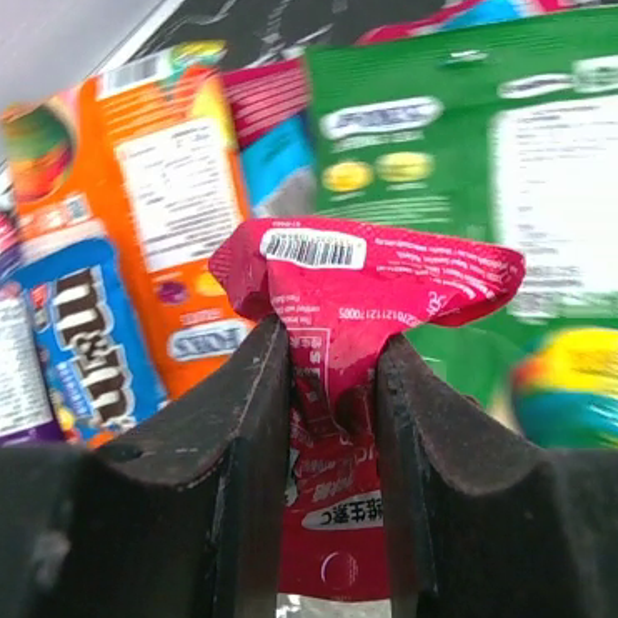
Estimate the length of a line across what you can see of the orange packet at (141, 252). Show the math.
Actual size ≈ 14.6 cm
Edges: (109, 71), (166, 388)
Apparent size = sqrt((166 - 109)^2 + (388 - 71)^2) = 322 px
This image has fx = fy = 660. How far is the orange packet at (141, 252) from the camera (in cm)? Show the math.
Depth = focal length * actual size / apparent size = 660 * 14.6 / 322 = 29.9 cm
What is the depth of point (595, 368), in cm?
19.7
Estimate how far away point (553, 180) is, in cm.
21.2
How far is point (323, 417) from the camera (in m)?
0.13
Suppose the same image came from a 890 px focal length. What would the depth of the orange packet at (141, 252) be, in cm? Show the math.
Depth = focal length * actual size / apparent size = 890 * 14.6 / 322 = 40.4 cm
